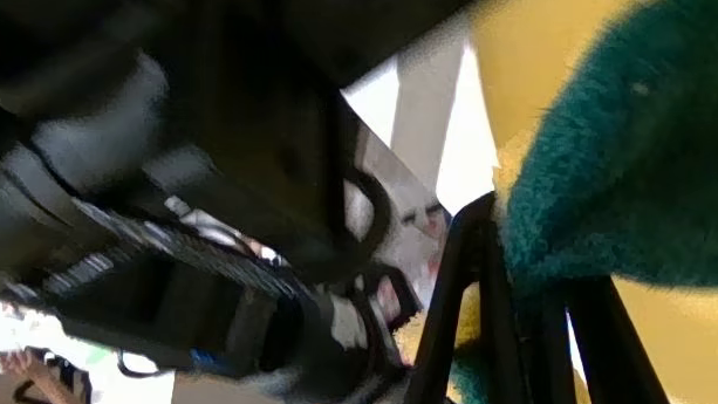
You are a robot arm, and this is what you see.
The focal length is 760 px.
Taking depth into account, the point at column 143, row 295 and the point at column 418, row 124 are 221 millimetres apart.
Taking depth into account, the point at column 218, row 303 and the point at column 255, row 344 are 43 millimetres apart.
Taking depth into account, the point at column 217, row 321 and the point at column 384, row 125 are 204 millimetres apart.
The point at column 143, row 295 is at a depth of 447 millimetres.
The additional distance from the camera to the point at column 148, row 399, beyond the point at column 218, row 303, is 1182 millimetres.
